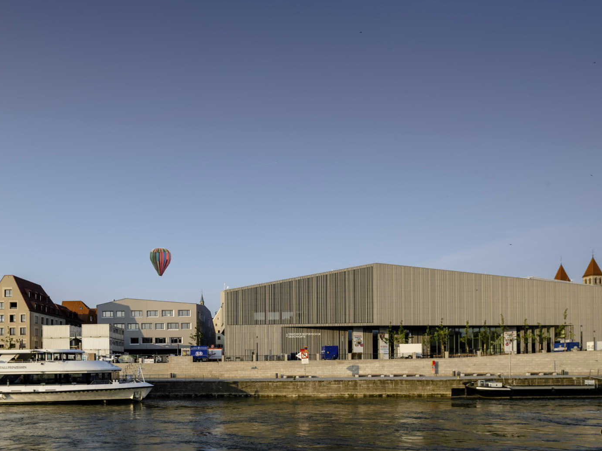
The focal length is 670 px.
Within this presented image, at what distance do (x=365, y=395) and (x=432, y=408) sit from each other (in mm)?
12705

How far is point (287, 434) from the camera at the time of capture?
1523 inches

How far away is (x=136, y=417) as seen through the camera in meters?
48.5

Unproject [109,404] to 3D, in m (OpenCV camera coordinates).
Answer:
(-16.42, 15.39, 57.10)

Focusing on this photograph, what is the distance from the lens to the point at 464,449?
3304 centimetres

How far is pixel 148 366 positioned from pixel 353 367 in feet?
76.9

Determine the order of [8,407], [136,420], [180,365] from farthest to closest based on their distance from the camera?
1. [180,365]
2. [8,407]
3. [136,420]

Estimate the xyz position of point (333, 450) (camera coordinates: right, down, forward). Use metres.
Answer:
(1.59, 11.06, 32.83)

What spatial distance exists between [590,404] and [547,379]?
1615 centimetres

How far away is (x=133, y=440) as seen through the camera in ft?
120

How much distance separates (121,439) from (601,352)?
60.9m

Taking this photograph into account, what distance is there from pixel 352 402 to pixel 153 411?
57.9ft

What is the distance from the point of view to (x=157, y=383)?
2620 inches

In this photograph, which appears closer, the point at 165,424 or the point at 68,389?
the point at 165,424

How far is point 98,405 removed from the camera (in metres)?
56.4

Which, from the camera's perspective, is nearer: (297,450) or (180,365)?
(297,450)

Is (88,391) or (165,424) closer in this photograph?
(165,424)

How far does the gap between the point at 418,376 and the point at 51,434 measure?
44833 millimetres

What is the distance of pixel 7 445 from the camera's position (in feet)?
115

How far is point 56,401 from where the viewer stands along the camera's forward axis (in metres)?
56.6

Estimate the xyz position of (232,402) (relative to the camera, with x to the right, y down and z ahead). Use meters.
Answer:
(-6.34, 16.26, 61.31)

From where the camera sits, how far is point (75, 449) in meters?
33.6

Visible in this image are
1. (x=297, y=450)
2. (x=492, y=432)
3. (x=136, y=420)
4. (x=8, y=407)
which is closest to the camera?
(x=297, y=450)
